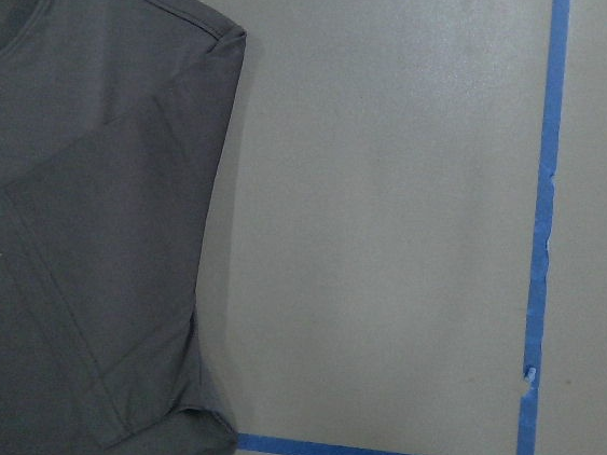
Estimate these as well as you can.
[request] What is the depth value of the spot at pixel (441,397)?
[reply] 293 mm
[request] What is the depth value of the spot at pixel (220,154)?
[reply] 311 mm
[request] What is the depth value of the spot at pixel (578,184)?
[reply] 290 mm
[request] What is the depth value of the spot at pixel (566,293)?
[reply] 288 mm
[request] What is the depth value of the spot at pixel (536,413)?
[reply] 286 mm
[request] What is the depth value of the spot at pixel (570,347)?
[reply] 287 mm
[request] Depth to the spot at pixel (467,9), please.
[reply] 300 mm
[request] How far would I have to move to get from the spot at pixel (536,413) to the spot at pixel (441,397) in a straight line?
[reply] 54 mm
